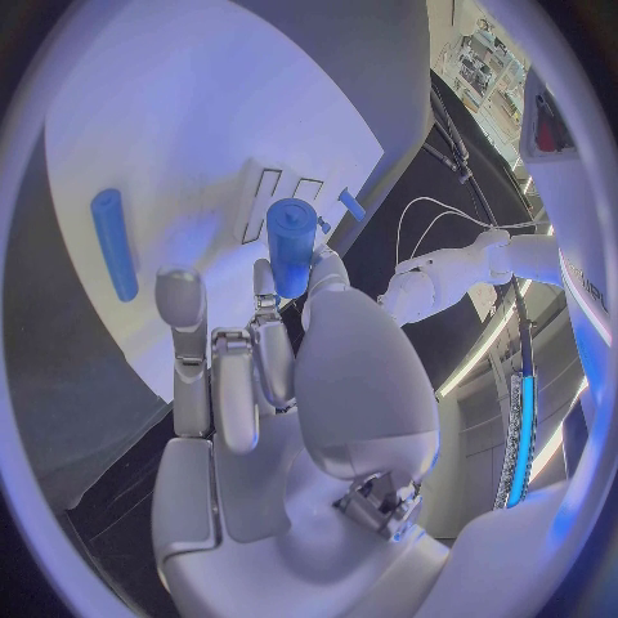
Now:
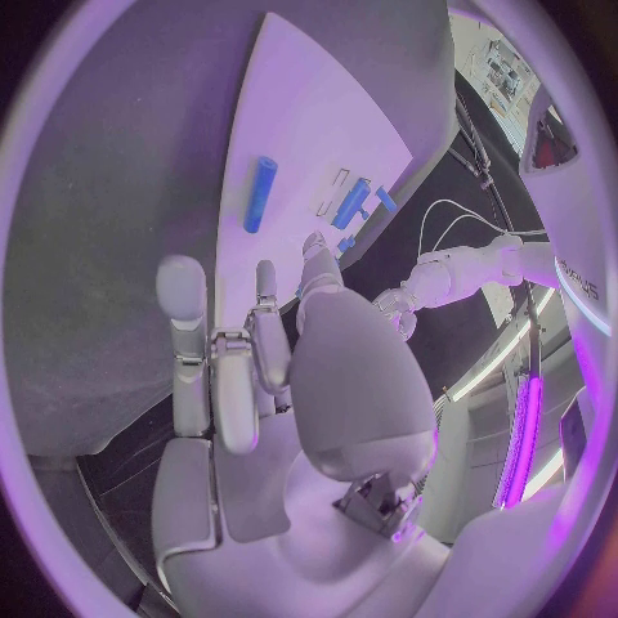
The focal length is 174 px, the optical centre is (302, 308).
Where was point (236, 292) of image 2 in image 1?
[162, 355]
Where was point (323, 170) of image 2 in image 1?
[237, 180]
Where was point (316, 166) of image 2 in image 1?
[218, 178]
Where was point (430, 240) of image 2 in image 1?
[408, 244]
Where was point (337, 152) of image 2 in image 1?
[256, 148]
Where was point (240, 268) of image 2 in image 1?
[151, 333]
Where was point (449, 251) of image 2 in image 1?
[431, 256]
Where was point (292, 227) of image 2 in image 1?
[213, 267]
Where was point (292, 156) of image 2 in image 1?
[162, 174]
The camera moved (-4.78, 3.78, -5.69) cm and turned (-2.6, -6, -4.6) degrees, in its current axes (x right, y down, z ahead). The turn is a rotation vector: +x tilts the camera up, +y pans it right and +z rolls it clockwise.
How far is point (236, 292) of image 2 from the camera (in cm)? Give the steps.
Match in image 1: (162, 355)
Lens distortion: too large to triangulate
Depth ≈ 22.1 cm
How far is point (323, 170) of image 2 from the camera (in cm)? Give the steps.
Match in image 1: (237, 180)
Lens distortion: too large to triangulate
Depth ≈ 15.5 cm
